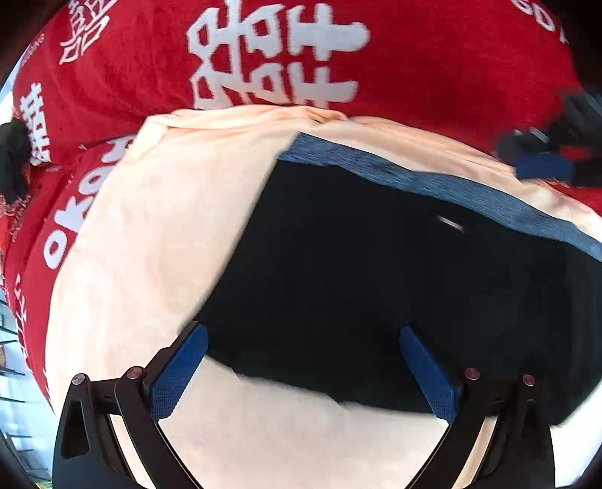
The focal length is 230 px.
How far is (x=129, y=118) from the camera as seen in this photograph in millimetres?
252

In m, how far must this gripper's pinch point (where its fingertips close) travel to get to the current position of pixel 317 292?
0.023

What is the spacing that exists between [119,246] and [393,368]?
0.861 ft

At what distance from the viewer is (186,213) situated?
0.195m

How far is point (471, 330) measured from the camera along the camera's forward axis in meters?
0.121

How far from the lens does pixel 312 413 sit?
0.124 metres

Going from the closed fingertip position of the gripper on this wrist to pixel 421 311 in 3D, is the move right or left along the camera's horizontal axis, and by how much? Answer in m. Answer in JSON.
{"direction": "right", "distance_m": 0.078}

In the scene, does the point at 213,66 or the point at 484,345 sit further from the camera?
the point at 213,66

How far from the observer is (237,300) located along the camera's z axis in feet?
0.503

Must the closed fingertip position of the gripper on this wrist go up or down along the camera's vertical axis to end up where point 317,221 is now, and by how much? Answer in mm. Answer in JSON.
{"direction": "up", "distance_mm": 59}

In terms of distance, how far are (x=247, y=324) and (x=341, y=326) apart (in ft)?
0.198

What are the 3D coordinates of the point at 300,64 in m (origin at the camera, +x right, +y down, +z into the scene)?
(-0.002, -0.187, 0.171)

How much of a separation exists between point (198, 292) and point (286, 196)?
102 millimetres

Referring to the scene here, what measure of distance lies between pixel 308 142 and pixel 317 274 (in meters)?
0.126

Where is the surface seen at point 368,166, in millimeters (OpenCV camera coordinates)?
(56, -75, 181)

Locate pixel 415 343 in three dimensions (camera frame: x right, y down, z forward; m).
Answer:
(0.053, 0.042, 0.095)

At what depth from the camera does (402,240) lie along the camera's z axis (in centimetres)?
15.4

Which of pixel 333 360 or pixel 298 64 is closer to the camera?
pixel 333 360

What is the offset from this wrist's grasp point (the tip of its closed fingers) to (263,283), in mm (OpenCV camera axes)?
(-26, -15, 25)

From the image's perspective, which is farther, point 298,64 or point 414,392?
point 298,64

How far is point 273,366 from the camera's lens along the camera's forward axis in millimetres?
134

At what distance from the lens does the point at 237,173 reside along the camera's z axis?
0.210 meters

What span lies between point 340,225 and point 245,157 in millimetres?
128

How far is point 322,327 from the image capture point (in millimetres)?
138

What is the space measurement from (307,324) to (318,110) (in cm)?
22.7
